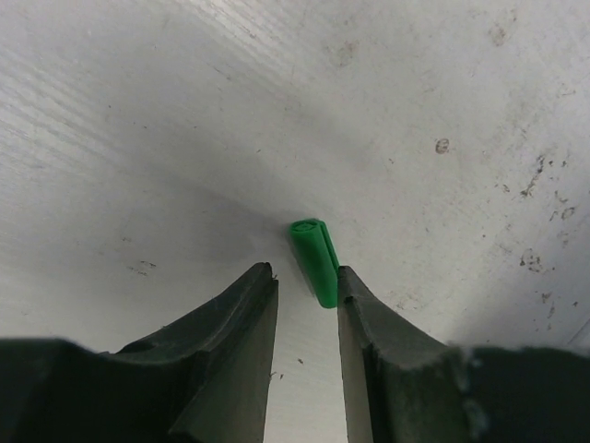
- what is distance of the small green pen cap to the camera
- about 151 mm
- The small green pen cap — how wide is it in reality?
- about 14 mm
